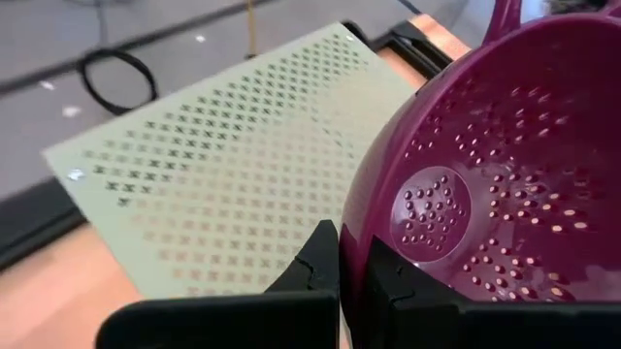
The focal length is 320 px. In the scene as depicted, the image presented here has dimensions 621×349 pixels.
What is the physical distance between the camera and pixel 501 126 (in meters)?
0.136

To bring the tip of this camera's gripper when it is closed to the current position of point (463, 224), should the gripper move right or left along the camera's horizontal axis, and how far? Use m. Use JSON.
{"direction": "right", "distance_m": 0.061}

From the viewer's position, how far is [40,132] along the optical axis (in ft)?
3.990

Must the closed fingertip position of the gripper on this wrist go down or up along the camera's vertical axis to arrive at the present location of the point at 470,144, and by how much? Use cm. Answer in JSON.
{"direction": "up", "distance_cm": 3.4}

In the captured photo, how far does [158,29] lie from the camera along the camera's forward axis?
1.600 metres

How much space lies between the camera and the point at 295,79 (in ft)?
1.013

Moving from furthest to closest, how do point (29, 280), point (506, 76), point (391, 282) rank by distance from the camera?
point (29, 280)
point (506, 76)
point (391, 282)

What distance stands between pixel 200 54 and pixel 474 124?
169.9cm

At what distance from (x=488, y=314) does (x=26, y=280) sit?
1.359 feet

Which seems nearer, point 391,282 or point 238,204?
point 391,282

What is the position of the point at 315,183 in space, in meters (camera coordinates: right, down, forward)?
(0.002, 0.005, 0.259)

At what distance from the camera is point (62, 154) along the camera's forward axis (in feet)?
0.715

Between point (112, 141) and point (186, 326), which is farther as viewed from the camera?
point (112, 141)

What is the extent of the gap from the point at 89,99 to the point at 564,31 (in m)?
1.633

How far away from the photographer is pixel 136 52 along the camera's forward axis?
149.9cm

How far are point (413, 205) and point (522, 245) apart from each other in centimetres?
5.6

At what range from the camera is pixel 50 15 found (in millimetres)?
1486

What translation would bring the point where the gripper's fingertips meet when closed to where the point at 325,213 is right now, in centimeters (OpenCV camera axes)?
(0.0, 0.9, 13.9)

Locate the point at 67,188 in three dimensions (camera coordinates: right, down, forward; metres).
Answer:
(-0.165, 0.007, 0.209)

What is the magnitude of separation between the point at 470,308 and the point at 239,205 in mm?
212

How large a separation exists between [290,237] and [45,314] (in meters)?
0.263

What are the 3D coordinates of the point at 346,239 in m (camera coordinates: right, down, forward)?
(0.009, 0.017, 0.086)

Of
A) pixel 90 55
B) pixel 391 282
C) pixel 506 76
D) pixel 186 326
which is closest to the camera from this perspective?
pixel 186 326

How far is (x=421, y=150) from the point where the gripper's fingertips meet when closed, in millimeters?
55

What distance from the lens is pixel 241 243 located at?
8.70 inches

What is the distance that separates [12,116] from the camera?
4.003ft

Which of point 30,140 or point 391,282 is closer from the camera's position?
point 391,282
